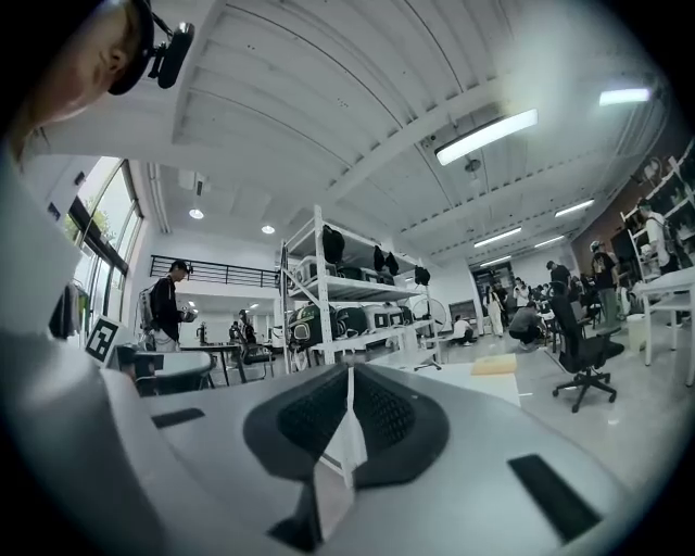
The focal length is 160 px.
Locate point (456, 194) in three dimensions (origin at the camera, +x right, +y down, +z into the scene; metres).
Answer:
(1.814, -1.487, 2.325)

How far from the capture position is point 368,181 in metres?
2.031

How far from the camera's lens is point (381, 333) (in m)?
1.280

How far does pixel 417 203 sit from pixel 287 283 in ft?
8.101

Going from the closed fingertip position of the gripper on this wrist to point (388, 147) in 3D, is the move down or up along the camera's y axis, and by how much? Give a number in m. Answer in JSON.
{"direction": "up", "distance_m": 1.501}

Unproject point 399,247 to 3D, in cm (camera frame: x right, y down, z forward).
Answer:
(106.8, -76.4, 347.0)

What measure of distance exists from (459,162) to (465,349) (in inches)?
164.49

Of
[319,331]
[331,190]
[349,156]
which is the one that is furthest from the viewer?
[331,190]

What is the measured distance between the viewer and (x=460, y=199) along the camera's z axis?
2.427 meters

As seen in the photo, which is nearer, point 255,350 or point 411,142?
point 411,142

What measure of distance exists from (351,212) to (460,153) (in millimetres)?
1684

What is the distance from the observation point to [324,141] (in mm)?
1402

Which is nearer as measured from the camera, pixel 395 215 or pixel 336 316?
pixel 336 316

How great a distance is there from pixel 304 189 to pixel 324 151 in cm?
61.8

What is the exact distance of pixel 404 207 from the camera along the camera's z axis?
2.659 metres

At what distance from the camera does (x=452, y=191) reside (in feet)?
7.395

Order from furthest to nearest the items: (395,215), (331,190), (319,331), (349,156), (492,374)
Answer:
1. (395,215)
2. (331,190)
3. (349,156)
4. (319,331)
5. (492,374)

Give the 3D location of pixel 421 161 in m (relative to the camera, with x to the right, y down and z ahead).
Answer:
(0.909, -1.534, 1.713)

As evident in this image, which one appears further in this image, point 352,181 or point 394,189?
point 394,189

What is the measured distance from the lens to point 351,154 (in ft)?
5.262

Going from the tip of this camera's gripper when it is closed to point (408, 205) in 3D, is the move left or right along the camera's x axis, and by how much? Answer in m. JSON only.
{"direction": "right", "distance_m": 1.023}

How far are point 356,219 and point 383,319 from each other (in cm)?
167.3

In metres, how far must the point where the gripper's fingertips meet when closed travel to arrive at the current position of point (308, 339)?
1.044

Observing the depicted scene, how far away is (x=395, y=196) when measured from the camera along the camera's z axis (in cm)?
235.1

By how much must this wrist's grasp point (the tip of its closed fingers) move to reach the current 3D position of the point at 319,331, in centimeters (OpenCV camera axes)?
(-20.2, 28.9, 98.4)

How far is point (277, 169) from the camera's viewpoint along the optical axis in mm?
1623

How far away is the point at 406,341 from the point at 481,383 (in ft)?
7.015
